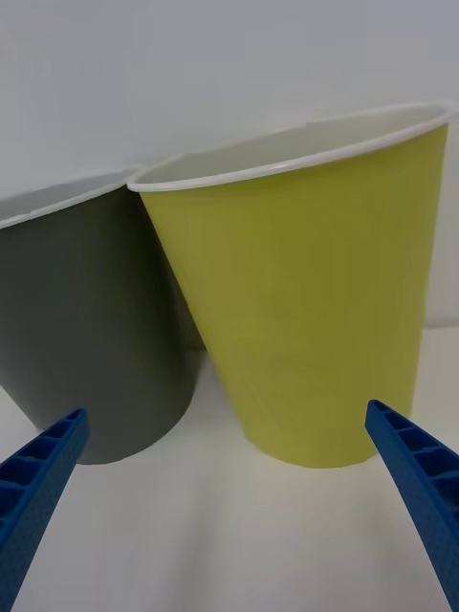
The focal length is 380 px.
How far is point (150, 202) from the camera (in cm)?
21.0
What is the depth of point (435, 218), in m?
0.227
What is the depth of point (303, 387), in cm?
24.4
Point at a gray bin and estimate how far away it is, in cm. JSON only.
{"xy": [85, 325], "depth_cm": 27.5}
